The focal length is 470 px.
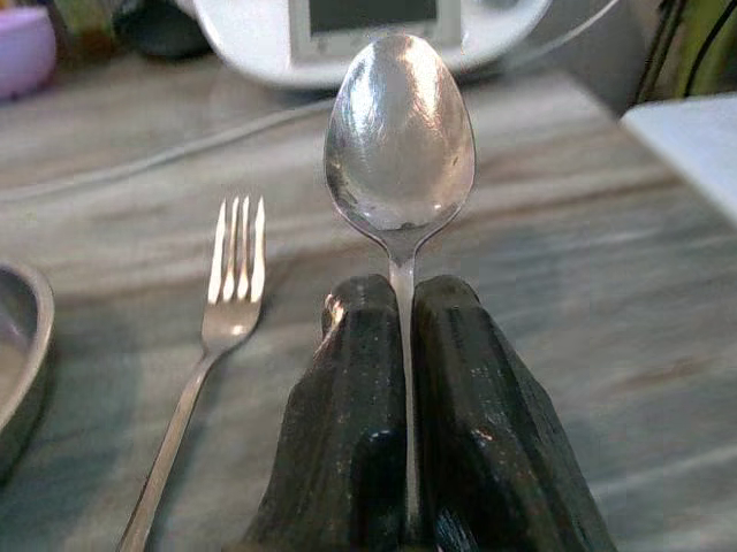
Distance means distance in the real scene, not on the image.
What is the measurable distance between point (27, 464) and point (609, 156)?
0.875 feet

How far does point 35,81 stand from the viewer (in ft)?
1.478

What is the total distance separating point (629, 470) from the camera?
11.6cm

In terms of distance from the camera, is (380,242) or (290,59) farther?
(290,59)

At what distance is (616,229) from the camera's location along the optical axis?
0.189 metres

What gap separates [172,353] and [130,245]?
0.080 m

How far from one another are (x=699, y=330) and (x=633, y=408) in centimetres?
4.0

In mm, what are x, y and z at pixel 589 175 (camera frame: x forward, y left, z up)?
(222, -107, 45)

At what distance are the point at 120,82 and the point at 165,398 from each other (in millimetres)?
379

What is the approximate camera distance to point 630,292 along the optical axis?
161 mm

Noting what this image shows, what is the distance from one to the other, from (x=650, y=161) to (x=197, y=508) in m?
0.239

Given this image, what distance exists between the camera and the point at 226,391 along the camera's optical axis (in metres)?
0.148

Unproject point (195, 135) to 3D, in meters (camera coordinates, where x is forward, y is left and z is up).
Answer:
(0.311, 0.114, 0.089)

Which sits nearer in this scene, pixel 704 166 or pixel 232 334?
pixel 232 334

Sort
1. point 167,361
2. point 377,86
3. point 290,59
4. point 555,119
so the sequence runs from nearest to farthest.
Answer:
point 377,86 → point 167,361 → point 555,119 → point 290,59

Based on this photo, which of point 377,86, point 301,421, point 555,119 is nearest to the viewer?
point 301,421

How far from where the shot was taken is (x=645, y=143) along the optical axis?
0.786 ft

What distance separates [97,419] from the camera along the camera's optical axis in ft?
0.476

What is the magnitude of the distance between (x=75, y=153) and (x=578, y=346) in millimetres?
325

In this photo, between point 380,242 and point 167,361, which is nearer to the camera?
point 380,242

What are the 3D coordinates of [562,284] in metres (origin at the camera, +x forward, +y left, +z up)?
(0.168, -0.071, -0.006)

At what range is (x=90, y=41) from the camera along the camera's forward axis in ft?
1.680

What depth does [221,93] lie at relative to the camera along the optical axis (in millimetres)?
368
